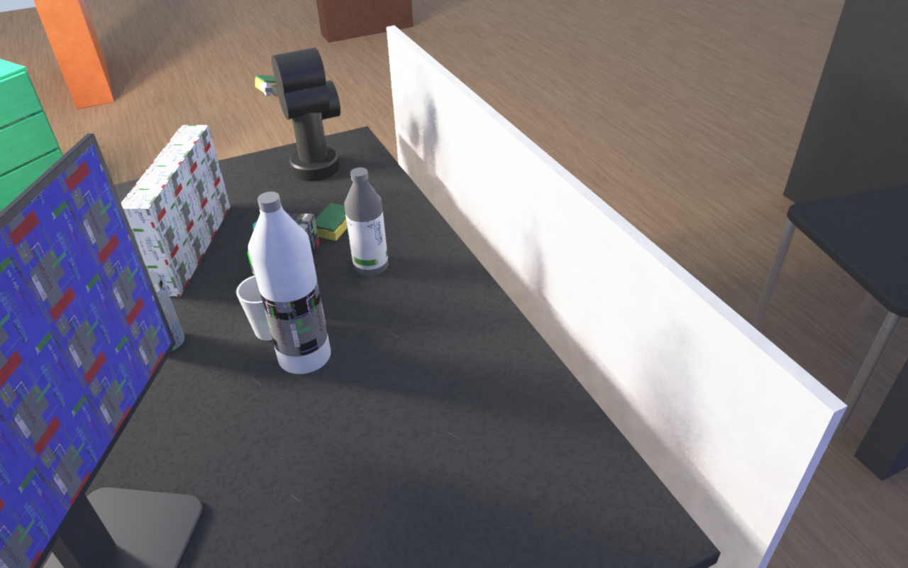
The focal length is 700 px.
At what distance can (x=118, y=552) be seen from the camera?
0.893 meters

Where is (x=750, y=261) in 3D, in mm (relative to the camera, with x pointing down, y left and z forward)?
(-76, -1011, 2380)

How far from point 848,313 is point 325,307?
1714 millimetres

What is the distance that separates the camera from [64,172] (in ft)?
2.450

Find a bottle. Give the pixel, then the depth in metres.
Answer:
(289, 288), 1.027 metres

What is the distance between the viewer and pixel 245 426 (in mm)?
1059

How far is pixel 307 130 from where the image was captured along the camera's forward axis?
5.087 ft

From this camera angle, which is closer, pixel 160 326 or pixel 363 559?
pixel 363 559

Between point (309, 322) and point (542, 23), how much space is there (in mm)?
3608

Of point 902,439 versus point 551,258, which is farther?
point 902,439

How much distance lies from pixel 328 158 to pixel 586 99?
2098 mm

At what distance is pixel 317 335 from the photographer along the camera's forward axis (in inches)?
43.71

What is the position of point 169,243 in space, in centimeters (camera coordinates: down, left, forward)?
(-7.3, 51.1, 125.4)

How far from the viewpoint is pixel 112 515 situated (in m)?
0.935

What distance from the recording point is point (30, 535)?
72.7 centimetres

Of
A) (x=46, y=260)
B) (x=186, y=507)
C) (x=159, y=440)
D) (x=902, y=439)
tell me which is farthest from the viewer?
(x=902, y=439)

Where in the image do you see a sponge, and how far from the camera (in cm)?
(331, 221), 142.6 cm

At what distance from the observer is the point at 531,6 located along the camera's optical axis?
4466mm

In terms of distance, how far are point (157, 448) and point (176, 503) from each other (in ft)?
0.388
